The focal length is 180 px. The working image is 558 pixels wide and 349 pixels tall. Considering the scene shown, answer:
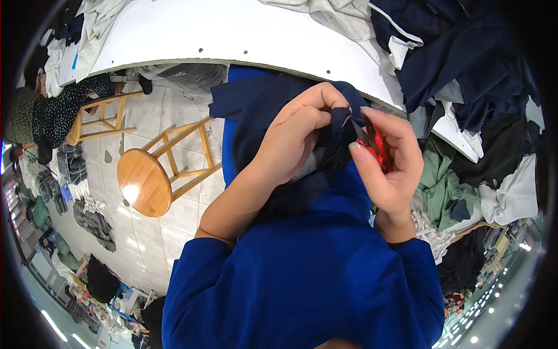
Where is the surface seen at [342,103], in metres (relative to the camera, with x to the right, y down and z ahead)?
(0.058, -0.063, 0.139)

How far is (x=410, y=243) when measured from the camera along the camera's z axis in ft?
0.834

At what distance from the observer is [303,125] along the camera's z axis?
0.469 ft

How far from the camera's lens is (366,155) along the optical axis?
147 millimetres

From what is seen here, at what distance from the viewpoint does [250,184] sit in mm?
202

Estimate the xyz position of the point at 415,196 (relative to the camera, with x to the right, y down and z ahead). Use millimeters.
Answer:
(885, 135, 873)

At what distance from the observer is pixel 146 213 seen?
560mm

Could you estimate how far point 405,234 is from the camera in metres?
0.242

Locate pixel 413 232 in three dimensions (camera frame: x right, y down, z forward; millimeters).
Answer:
(261, 110, 254)

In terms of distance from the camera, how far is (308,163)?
0.872 feet

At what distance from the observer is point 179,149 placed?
3.510 feet

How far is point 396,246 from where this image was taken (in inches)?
10.09
